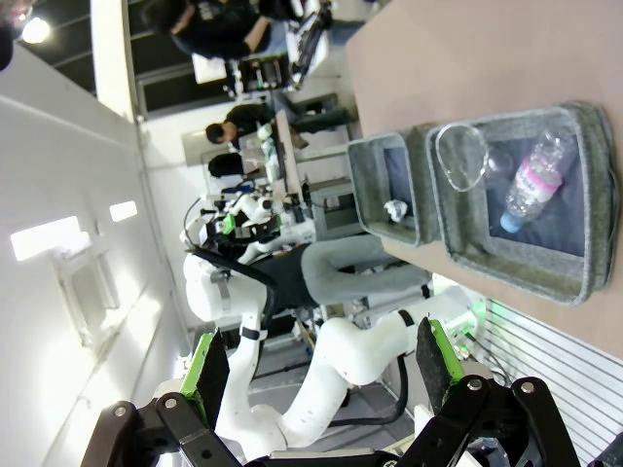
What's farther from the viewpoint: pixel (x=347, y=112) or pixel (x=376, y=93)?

In terms of distance to the camera, between pixel (x=347, y=112) and pixel (x=376, y=93) the larger belongs to pixel (x=347, y=112).

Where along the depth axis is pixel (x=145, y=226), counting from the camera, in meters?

Pixel (x=145, y=226) sits 5.45 m from the camera.

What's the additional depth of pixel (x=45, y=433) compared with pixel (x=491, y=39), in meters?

Taking pixel (x=491, y=39) as the reference, pixel (x=45, y=433) is farther away by 1.00 m.

